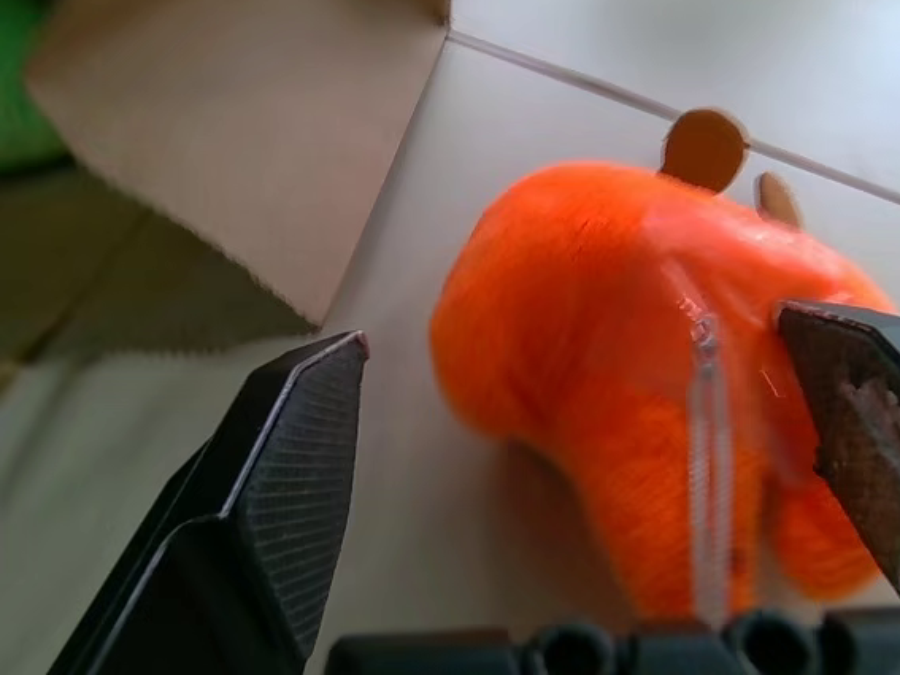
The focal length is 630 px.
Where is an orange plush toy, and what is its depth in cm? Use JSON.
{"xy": [605, 337], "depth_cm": 10.6}
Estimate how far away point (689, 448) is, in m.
0.10
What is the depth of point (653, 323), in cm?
10.4
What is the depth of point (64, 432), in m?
0.12
